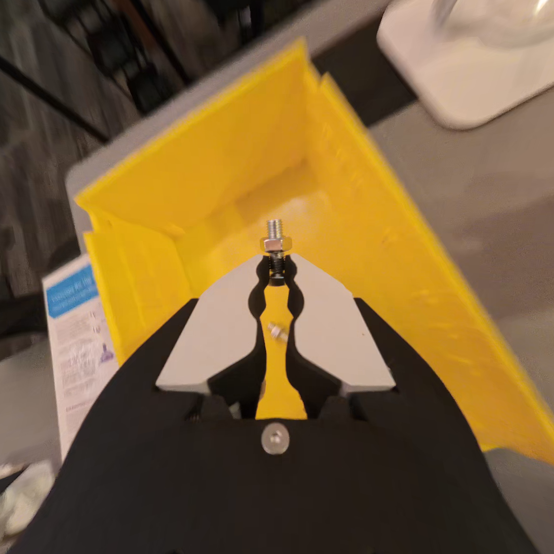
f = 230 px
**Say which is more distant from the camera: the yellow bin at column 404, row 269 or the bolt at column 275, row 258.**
Given the yellow bin at column 404, row 269 and the bolt at column 275, row 258, the farther one from the lens is the yellow bin.

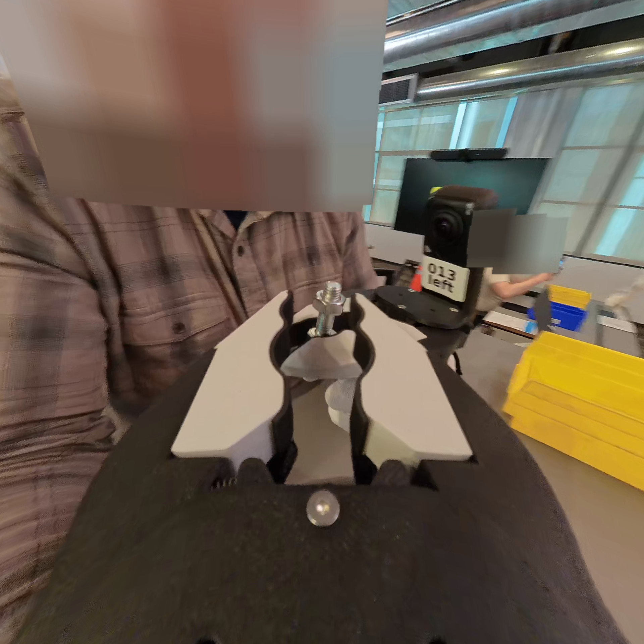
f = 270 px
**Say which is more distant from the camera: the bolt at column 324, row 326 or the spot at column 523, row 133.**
Given the bolt at column 324, row 326 and the spot at column 523, row 133, the farther one from the lens is the spot at column 523, row 133.

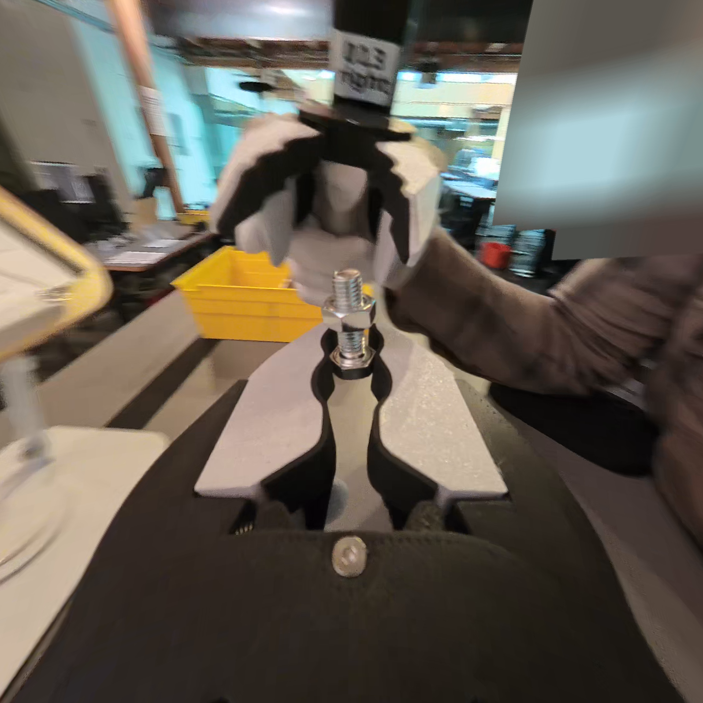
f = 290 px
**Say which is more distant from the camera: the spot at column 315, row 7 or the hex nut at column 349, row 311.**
Given the spot at column 315, row 7 and the hex nut at column 349, row 311, the farther one from the lens is the spot at column 315, row 7.

